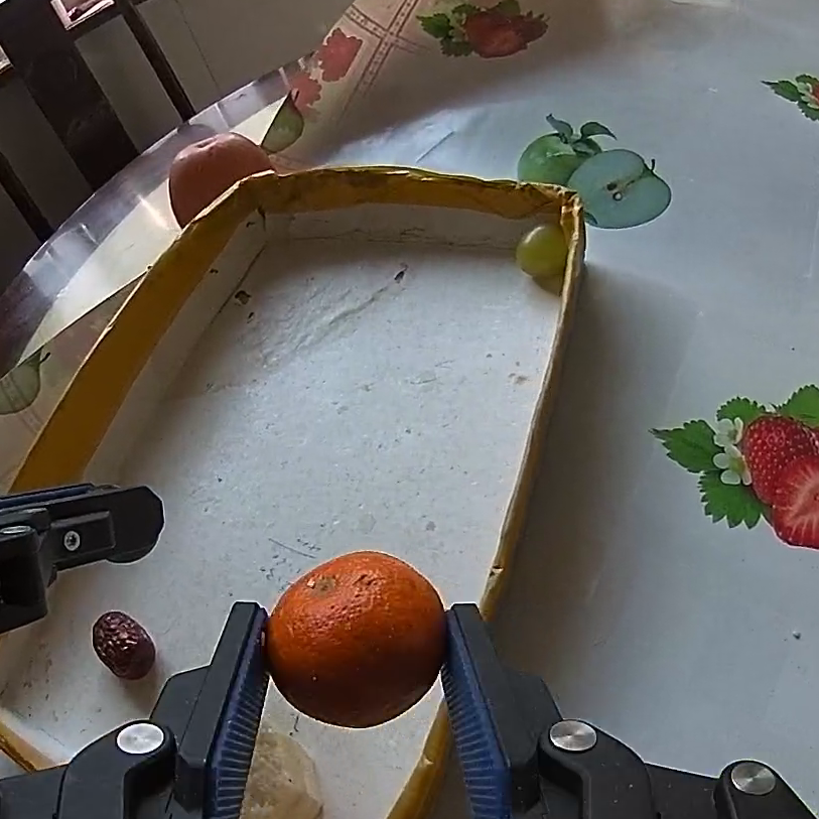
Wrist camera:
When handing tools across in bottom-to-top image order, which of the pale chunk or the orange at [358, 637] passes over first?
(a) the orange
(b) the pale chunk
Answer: (b) the pale chunk
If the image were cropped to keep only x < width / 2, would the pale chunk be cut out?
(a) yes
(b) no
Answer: (b) no
